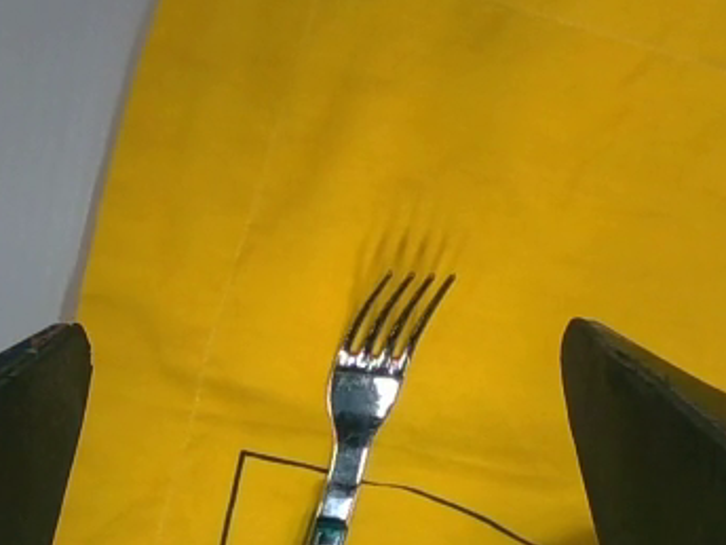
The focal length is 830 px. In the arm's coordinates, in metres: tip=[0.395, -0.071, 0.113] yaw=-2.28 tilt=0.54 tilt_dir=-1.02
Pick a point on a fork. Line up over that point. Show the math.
Fork: pixel (370, 370)
Where the gripper would land: (268, 187)
Error right in the picture ≈ 0.031 m
Error up in the picture ≈ -0.064 m
Picture right, in the arm's axes = (cos(yaw), sin(yaw)) = (cos(-2.28), sin(-2.28)) = (-0.651, -0.759)
Picture up, in the arm's axes = (-sin(yaw), cos(yaw)) = (0.759, -0.651)
Move = error right * picture right + error up * picture up = 0.031 * (-0.651, -0.759) + (-0.064) * (0.759, -0.651) = (-0.069, 0.018) m
Target = tip + move = (0.395, -0.071) + (-0.069, 0.018) = (0.326, -0.053) m
Length of the move = sqrt((-0.069)^2 + 0.018^2) = 0.071 m
Lined up to begin with (within 0.02 m)? 0.071 >= 0.02, so no
